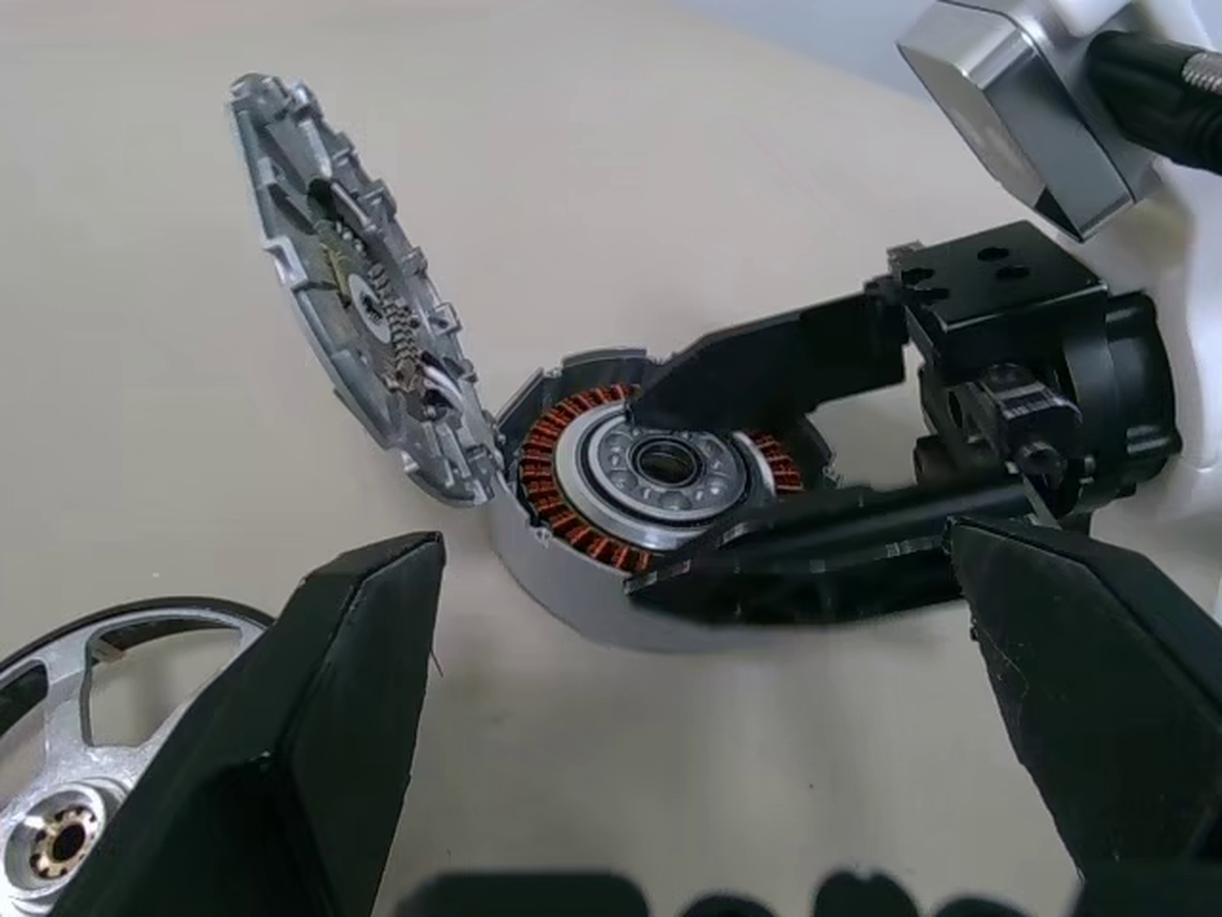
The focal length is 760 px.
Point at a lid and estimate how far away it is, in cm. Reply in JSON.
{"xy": [379, 325], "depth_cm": 13.7}
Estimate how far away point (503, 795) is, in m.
0.143
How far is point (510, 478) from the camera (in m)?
0.172
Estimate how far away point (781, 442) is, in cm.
19.4
